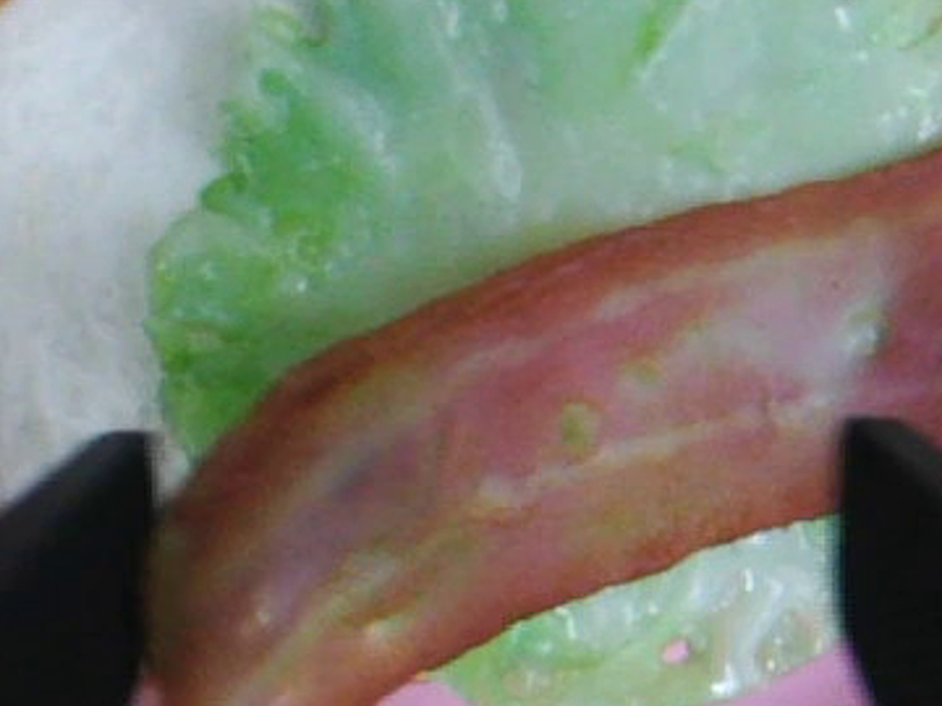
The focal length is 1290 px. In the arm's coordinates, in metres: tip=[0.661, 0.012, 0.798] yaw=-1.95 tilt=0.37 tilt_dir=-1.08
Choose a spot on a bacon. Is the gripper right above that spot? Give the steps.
Bacon: pixel (631, 403)
Where the gripper would land: (413, 411)
Gap right in the image ≈ 0.022 m
Gap up in the image ≈ 0.003 m
Image right, in the arm's axes = (cos(yaw), sin(yaw)) = (cos(-1.95), sin(-1.95)) = (-0.370, -0.929)
Image up, in the arm's axes = (-sin(yaw), cos(yaw)) = (0.929, -0.370)
Move = gap right * image right + gap up * image up = 0.022 * (-0.370, -0.929) + 0.003 * (0.929, -0.370) = (-0.005, -0.022) m
New position = tip + move = (0.661, 0.012) + (-0.005, -0.022) = (0.656, -0.010) m
Distance to move = sqrt((-0.005)^2 + (-0.022)^2) = 0.023 m
Lined up (within 0.02 m)? 0.023 >= 0.02, so no
